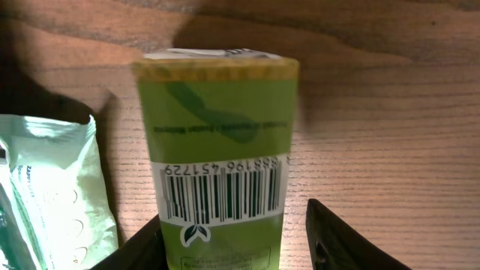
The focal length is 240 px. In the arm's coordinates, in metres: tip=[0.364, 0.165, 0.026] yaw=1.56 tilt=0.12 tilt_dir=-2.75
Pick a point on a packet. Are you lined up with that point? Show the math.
Packet: at (219, 93)
Where the gripper would land: (241, 177)
Offset right in the picture ≈ -0.004 m
Offset up in the picture ≈ 0.054 m
Picture right, in the arm's axes = (cos(yaw), sin(yaw)) = (cos(1.56), sin(1.56)) = (0.011, 1.000)
Picture up, in the arm's axes = (-sin(yaw), cos(yaw)) = (-1.000, 0.011)
Move = offset right * picture right + offset up * picture up = -0.004 * (0.011, 1.000) + 0.054 * (-1.000, 0.011) = (-0.054, -0.003) m
New position = tip + move = (0.364, 0.165) + (-0.054, -0.003) = (0.310, 0.162) m
Length of the move = sqrt((-0.054)^2 + (-0.003)^2) = 0.054 m
Lined up (within 0.02 m)? 0.054 >= 0.02, so no
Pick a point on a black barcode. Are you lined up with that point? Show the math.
Black barcode: at (223, 197)
Where the gripper would land: (241, 177)
Offset right in the picture ≈ -0.002 m
Offset up in the picture ≈ 0.027 m (as if seen from straight overhead; perspective puts the point's pixel below the landing spot)
Picture right, in the arm's axes = (cos(yaw), sin(yaw)) = (cos(1.56), sin(1.56)) = (0.011, 1.000)
Picture up, in the arm's axes = (-sin(yaw), cos(yaw)) = (-1.000, 0.011)
Move = offset right * picture right + offset up * picture up = -0.002 * (0.011, 1.000) + 0.027 * (-1.000, 0.011) = (-0.027, -0.002) m
New position = tip + move = (0.364, 0.165) + (-0.027, -0.002) = (0.337, 0.163) m
Length of the move = sqrt((-0.027)^2 + (-0.002)^2) = 0.027 m
Lined up (within 0.02 m)? 0.027 >= 0.02, so no
